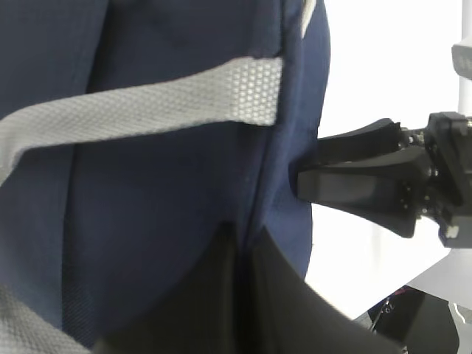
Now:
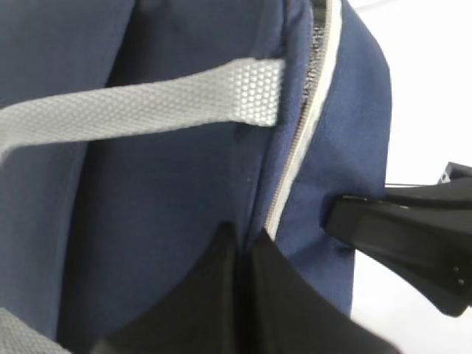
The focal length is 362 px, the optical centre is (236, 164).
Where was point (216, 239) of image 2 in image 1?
on the gripper
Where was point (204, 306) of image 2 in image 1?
on the gripper
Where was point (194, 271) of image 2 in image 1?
on the gripper
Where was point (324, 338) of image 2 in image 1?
on the gripper
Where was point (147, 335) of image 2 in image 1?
on the gripper
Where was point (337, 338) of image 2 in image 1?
on the gripper
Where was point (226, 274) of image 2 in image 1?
on the gripper
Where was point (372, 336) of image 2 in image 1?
on the gripper
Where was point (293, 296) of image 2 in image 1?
on the gripper
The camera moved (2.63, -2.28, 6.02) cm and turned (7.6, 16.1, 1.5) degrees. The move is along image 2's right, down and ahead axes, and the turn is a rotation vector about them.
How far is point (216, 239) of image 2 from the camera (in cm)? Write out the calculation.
Same point in image 1: it moves with the camera, so can't triangulate
Estimated depth ≈ 10.3 cm
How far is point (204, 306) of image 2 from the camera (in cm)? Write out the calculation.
Same point in image 1: it moves with the camera, so can't triangulate
Estimated depth ≈ 7.0 cm
